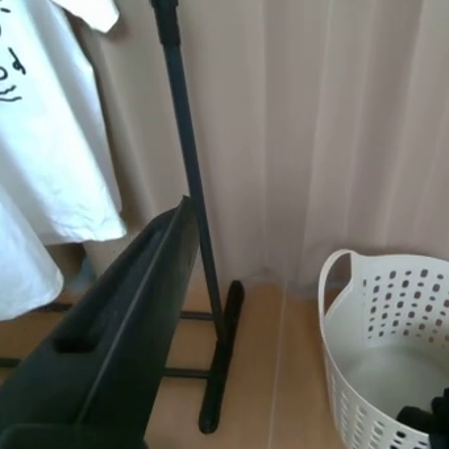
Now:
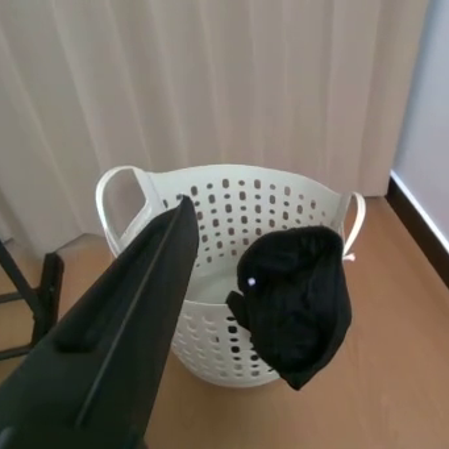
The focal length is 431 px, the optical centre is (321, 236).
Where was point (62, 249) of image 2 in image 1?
[246, 279]
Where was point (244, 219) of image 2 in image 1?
[428, 307]
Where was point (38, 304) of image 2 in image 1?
[224, 331]
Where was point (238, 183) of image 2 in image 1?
[437, 276]
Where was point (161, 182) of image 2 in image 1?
[367, 264]
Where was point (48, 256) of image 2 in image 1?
[234, 282]
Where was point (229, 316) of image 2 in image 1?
[420, 441]
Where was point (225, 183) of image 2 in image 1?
[424, 273]
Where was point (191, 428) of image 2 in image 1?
out of view
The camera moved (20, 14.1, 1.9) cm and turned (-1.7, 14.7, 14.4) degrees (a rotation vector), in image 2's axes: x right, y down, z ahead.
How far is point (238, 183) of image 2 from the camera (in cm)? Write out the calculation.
Same point in image 1: (437, 276)
Lens distortion: small
With the camera's turn undone = (437, 276) rotated by (1.7, -14.7, -14.4) degrees = (329, 247)
Disparity in x = 329 − 238 = 91 px
Pixels from centre = 329 − 321 = 8 px
Depth = (focal length × move right − pixels from centre × move ahead) / disparity = (431 × 20 − 8 × 1.9) / 91 = (8620 − 15.2) / 91 = 8604.8 / 91 = 94.6 cm
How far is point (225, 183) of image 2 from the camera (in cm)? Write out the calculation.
Same point in image 1: (424, 273)
Lens distortion: small
With the camera's turn undone = (424, 273) rotated by (1.7, -14.7, -14.4) degrees = (317, 247)
Disparity in x = 317 − 225 = 92 px
Pixels from centre = 317 − 321 = -4 px
Depth = (focal length × move right − pixels from centre × move ahead) / disparity = (431 × 20 − (-4) × 1.9) / 92 = (8620 − (-7.6)) / 92 = 8627.6 / 92 = 93.8 cm
